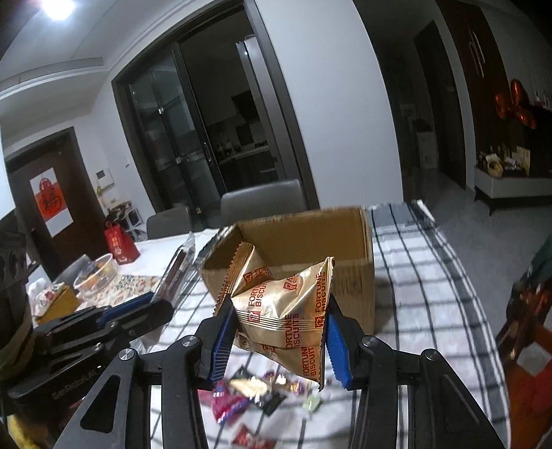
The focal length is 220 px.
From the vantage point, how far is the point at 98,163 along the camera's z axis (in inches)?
71.00

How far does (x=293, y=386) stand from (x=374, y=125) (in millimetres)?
1361

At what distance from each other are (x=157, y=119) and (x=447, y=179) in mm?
3478

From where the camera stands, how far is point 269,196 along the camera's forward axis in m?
0.820

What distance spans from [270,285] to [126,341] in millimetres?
99

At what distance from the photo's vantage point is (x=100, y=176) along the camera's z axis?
184.9cm

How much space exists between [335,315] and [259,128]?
12.814 feet

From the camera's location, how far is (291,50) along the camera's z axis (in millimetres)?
1061

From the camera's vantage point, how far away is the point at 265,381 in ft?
0.836

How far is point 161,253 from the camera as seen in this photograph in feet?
2.736

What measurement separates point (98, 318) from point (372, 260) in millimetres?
262

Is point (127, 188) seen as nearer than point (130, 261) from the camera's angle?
No

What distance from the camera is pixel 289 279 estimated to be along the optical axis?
0.110 metres

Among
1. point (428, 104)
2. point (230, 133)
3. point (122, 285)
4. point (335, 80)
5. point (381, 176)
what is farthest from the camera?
point (230, 133)

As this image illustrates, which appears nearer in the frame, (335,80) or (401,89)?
(335,80)

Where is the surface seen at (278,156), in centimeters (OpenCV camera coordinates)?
(2.0, -53.6, 169.5)

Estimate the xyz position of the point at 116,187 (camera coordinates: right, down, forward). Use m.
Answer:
(-1.788, -0.452, 2.008)

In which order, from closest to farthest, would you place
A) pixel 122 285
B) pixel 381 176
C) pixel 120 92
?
pixel 122 285 < pixel 381 176 < pixel 120 92

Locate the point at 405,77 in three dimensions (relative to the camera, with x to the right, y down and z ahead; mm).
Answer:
(2006, -2350, 2478)

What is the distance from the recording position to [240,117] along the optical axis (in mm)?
3545

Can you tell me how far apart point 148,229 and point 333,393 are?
1174mm

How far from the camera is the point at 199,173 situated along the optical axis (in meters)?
1.804

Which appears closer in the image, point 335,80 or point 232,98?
point 335,80
